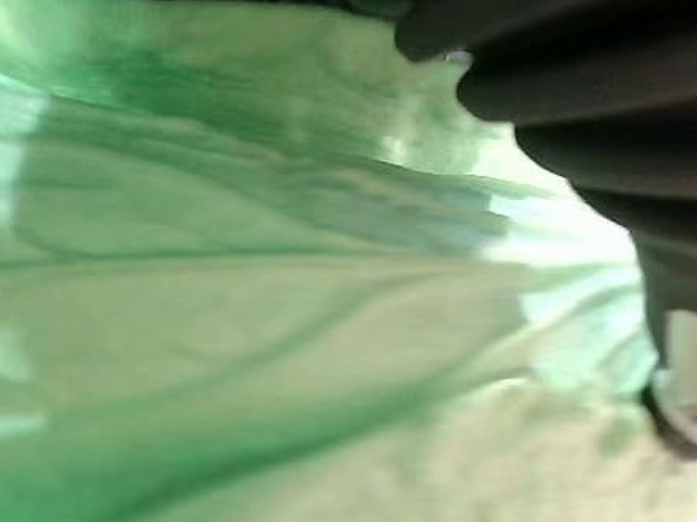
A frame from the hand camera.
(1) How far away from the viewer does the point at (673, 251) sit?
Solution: Approximately 2.8 inches
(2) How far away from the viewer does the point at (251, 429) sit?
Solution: Approximately 3.7 inches
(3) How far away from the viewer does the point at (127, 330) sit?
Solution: Approximately 3.9 inches
